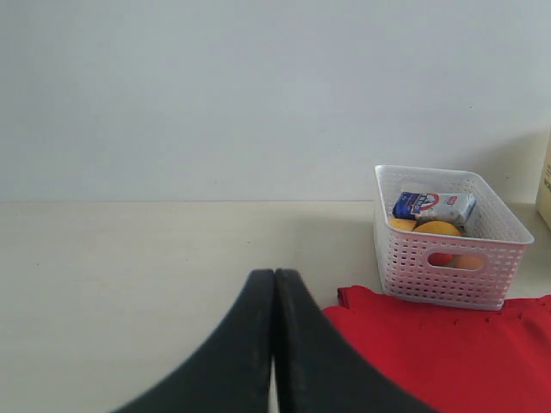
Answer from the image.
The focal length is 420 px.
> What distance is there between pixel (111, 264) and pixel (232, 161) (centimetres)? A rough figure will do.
It comes to 24 cm.
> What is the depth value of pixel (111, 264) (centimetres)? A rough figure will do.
It's about 53 cm away.
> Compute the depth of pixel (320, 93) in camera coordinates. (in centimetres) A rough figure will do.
Depth: 64 cm.
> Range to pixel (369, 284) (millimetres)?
The depth is 509 mm.
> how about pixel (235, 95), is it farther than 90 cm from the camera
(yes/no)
no
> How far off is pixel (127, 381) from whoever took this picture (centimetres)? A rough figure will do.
37 cm from the camera.
